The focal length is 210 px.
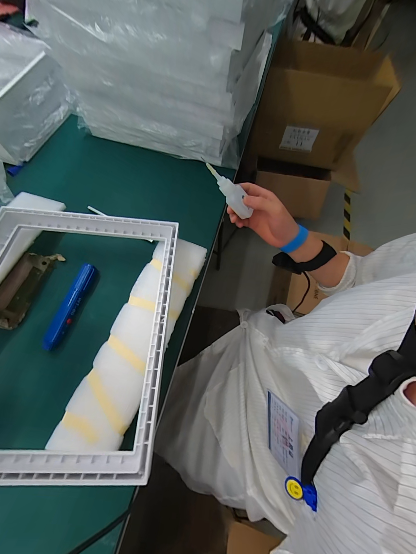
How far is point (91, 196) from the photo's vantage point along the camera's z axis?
57.9 centimetres

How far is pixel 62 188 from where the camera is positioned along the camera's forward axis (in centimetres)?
54.7

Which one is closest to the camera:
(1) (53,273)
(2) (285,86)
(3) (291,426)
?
(3) (291,426)

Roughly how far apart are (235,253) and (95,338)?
0.824 m

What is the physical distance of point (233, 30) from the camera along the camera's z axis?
27.2 centimetres

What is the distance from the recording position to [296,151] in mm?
1030

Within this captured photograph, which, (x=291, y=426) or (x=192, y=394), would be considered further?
(x=192, y=394)

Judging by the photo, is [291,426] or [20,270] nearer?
[291,426]

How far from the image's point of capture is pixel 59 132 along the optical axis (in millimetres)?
470

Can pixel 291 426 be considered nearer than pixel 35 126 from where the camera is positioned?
Yes

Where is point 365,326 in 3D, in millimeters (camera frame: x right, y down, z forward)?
(166, 53, 225)

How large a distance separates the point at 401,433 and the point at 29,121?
719mm

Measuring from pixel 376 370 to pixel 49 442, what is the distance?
14.24 inches

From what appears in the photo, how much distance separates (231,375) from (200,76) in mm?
541

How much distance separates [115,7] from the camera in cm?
29.0

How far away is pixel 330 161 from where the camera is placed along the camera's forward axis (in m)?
1.108

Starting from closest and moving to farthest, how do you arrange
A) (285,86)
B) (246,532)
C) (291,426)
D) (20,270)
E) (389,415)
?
(389,415)
(291,426)
(20,270)
(246,532)
(285,86)

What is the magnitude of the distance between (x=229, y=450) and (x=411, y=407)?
0.368 m

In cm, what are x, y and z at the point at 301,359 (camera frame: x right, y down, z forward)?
(12.7, 11.3, 29.0)

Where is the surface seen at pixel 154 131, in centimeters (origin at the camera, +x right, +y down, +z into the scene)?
(-10.9, -30.0, 44.0)

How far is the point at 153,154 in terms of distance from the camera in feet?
1.661

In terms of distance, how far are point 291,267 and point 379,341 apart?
0.885 feet

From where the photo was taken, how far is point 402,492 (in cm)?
12.3
